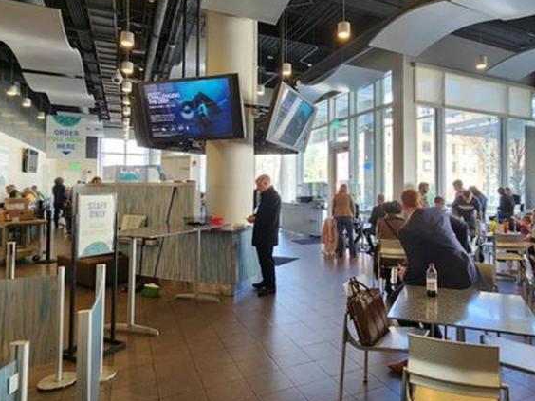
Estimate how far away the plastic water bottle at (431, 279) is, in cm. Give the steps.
Opposite edges: (431, 262), (431, 297)
Physical size ≈ 24.0 cm
Size in the image = 297 - 262 = 35 px
Focal length ≈ 390 px
Depth = focal length × physical size / size in the image = 390 × 24.0 / 35 = 267.4 cm
